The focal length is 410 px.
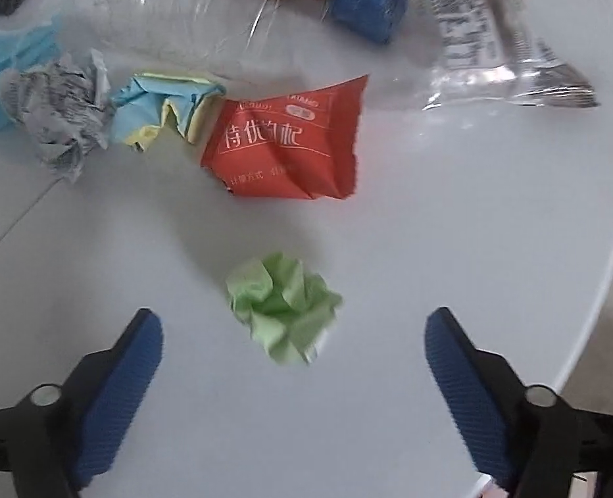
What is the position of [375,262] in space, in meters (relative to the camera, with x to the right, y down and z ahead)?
(0.028, 0.006, 0.163)

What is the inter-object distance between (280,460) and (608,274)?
0.539ft

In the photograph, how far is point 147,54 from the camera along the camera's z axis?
0.20 metres

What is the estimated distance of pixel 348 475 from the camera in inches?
5.65

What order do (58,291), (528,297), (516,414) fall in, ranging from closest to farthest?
(516,414), (528,297), (58,291)

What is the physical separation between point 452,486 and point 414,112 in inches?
6.54

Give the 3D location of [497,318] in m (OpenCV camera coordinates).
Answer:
(0.078, 0.030, 0.152)

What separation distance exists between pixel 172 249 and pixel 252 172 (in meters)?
0.05

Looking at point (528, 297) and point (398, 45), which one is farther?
point (398, 45)

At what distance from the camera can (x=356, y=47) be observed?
0.19 metres

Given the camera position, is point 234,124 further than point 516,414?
Yes

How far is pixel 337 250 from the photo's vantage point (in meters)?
0.17

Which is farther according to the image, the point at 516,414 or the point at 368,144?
the point at 368,144

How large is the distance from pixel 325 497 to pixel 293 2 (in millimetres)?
246

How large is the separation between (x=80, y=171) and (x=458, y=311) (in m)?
0.20

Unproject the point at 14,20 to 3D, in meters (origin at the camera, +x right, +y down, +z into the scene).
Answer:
(-0.251, -0.189, 0.237)

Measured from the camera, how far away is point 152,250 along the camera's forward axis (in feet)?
0.57

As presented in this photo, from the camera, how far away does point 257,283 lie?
0.14 meters

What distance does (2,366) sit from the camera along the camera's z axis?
0.17 meters

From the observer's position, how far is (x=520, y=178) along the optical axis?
6.46 inches

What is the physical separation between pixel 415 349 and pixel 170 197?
126 mm

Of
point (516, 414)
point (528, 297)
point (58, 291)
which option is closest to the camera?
point (516, 414)

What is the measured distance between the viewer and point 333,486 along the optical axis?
0.14 meters
